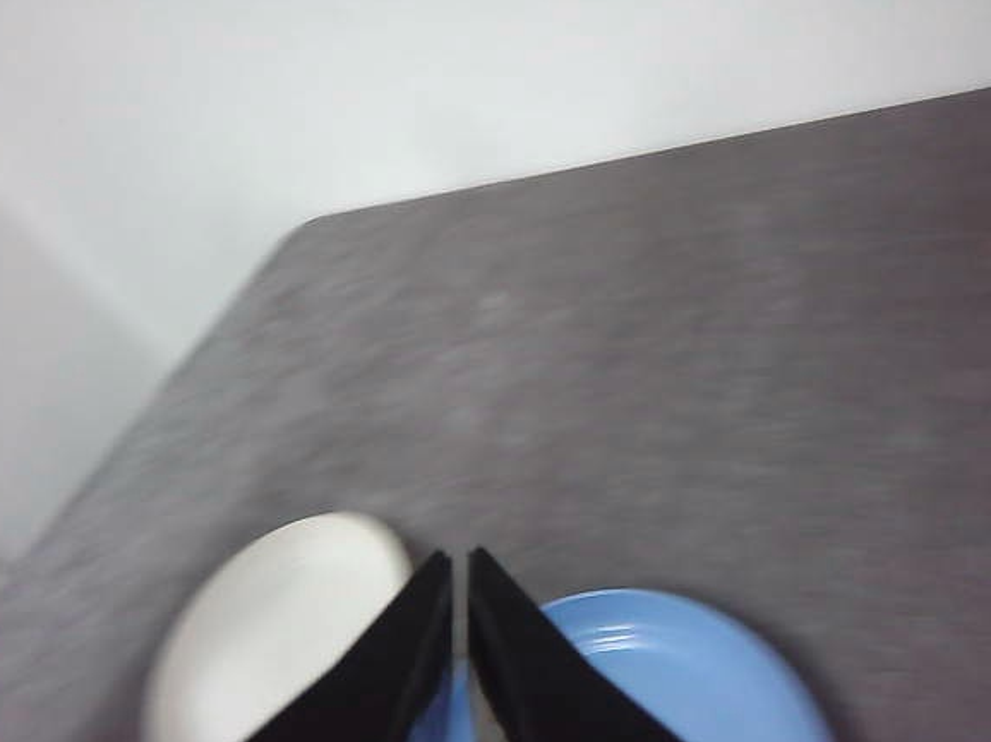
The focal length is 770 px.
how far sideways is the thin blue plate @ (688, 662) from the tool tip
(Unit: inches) right 4.5
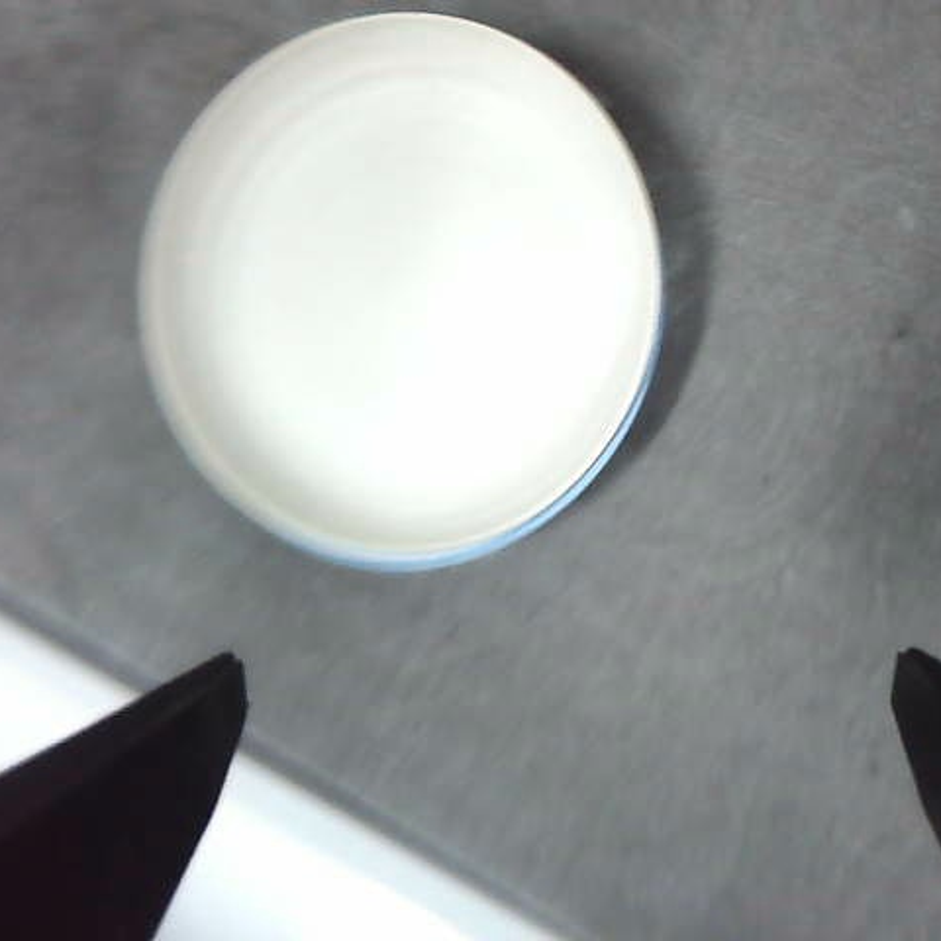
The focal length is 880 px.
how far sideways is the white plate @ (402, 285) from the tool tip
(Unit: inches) left 2.6
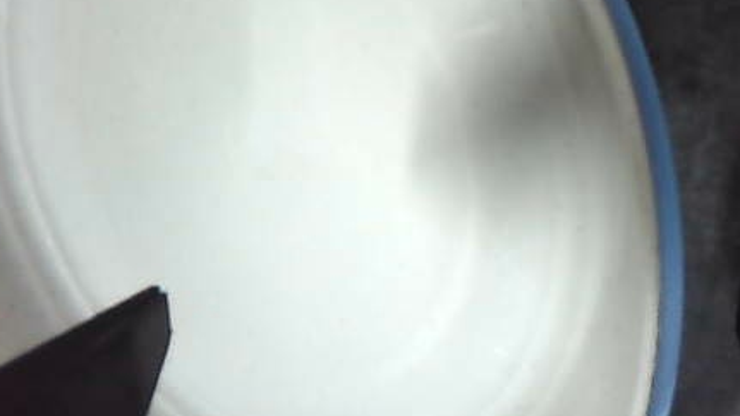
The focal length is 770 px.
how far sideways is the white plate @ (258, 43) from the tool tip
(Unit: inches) left 1.7
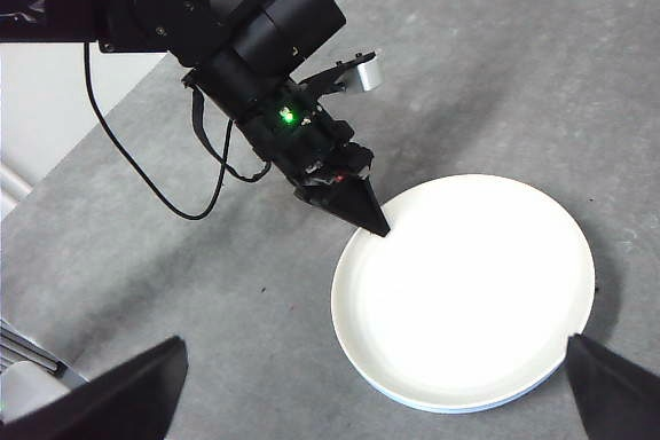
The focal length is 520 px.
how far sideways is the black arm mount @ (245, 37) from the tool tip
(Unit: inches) left 3.5
